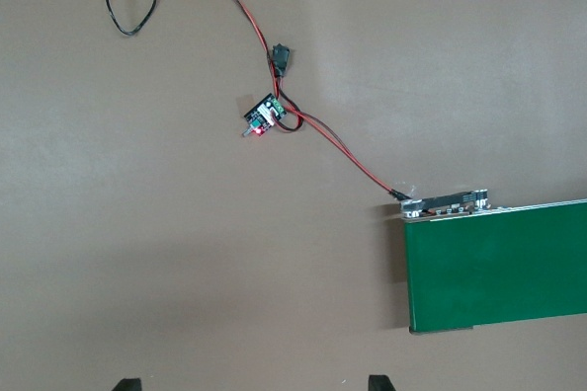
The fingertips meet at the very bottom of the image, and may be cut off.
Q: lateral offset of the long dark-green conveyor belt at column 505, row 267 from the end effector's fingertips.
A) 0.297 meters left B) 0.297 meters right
B
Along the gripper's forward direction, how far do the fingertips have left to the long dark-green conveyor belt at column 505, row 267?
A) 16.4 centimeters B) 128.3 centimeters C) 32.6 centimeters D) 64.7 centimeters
C
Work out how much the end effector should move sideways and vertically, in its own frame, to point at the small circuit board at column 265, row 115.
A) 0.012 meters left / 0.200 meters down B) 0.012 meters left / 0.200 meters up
B
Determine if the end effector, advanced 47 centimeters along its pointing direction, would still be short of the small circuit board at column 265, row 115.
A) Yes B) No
B
